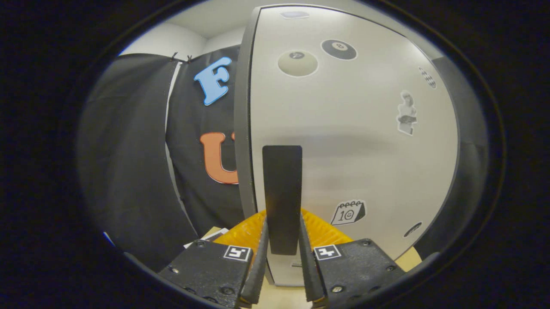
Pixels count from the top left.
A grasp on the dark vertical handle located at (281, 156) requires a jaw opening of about three centimetres.
